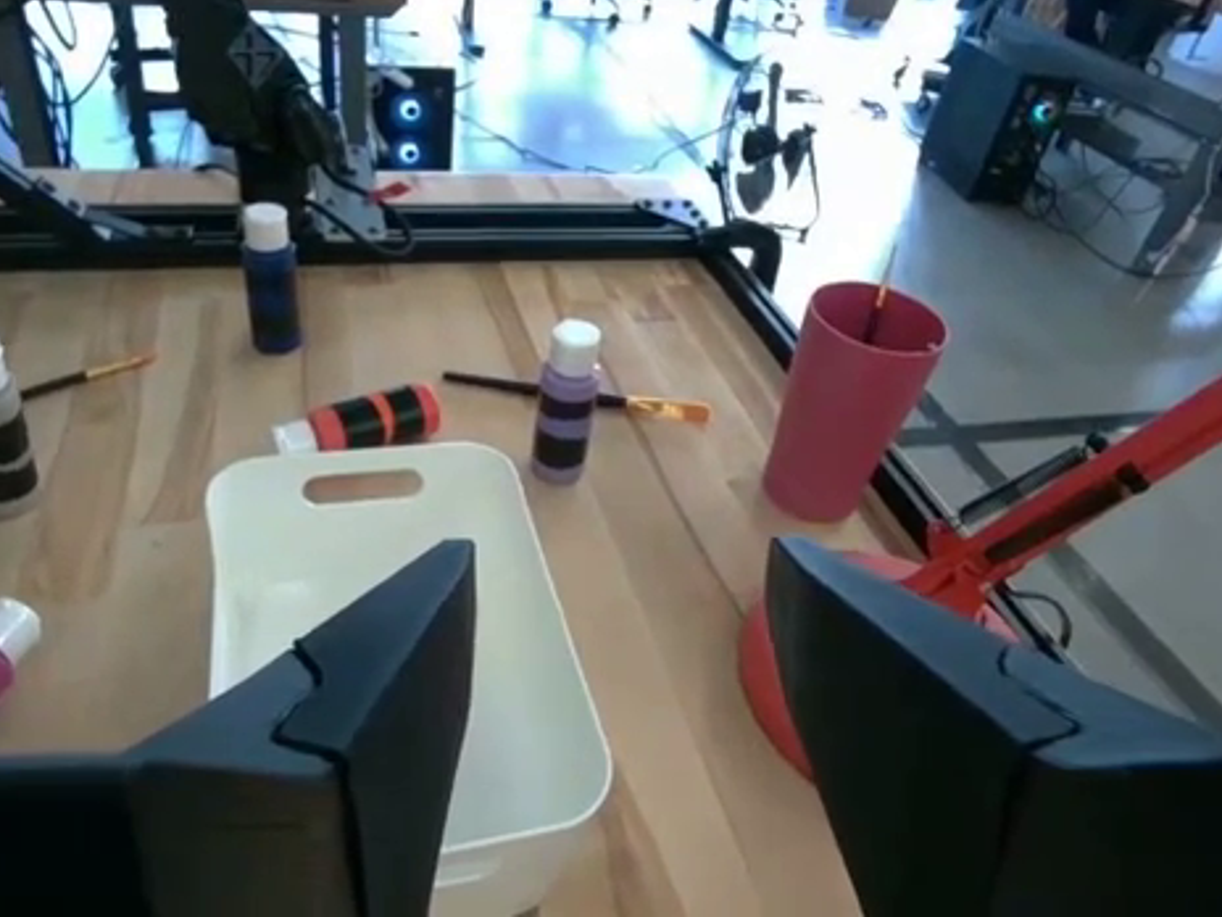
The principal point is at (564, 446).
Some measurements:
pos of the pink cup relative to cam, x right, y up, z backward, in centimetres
[15.7, 2.8, -45.5]
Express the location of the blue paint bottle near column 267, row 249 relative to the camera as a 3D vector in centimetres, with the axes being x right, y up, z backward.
[-18.7, 11.8, -54.8]
